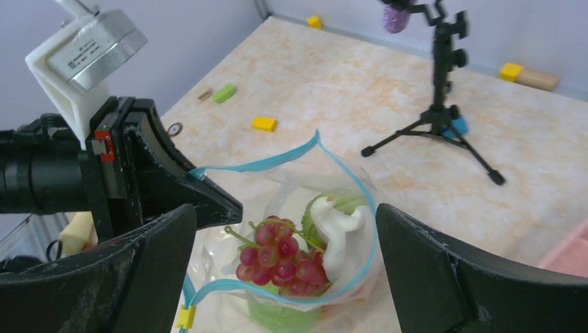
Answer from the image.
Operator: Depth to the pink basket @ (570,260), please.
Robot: 33.6 centimeters
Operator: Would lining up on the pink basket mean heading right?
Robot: yes
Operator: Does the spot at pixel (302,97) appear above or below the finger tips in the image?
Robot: above
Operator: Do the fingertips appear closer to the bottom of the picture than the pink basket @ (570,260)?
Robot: no
